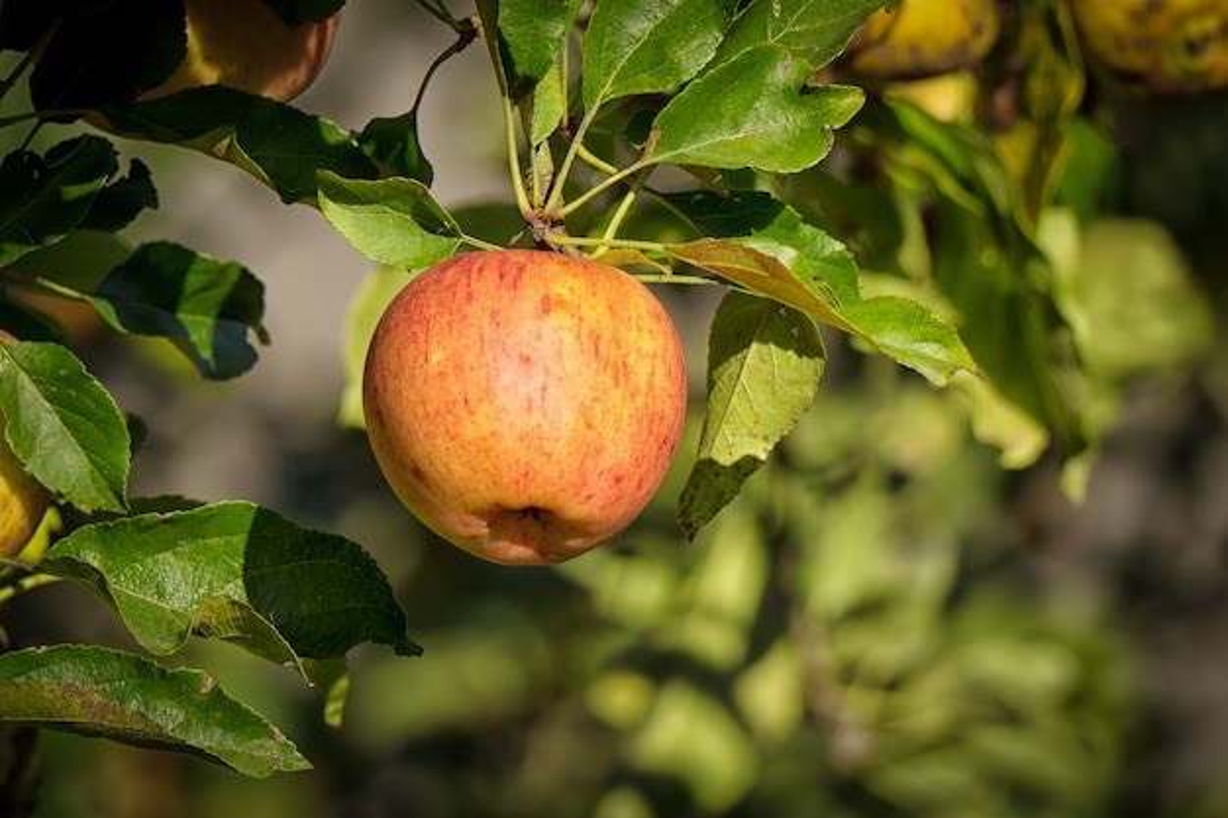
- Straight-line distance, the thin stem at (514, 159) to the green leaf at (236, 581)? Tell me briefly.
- Roughly 11.5 centimetres in a straight line.
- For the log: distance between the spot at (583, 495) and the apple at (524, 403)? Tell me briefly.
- About 2.7 centimetres.
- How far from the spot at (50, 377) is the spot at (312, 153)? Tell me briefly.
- Estimated: 8.0 centimetres.
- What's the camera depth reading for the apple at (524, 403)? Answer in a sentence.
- The apple at (524, 403) sits about 56.0 centimetres away.
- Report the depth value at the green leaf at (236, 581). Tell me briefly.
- Maybe 57.8 centimetres.
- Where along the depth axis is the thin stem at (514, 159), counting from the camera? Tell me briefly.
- Approximately 58.9 centimetres.
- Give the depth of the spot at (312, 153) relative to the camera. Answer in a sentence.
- That's 59.5 centimetres.
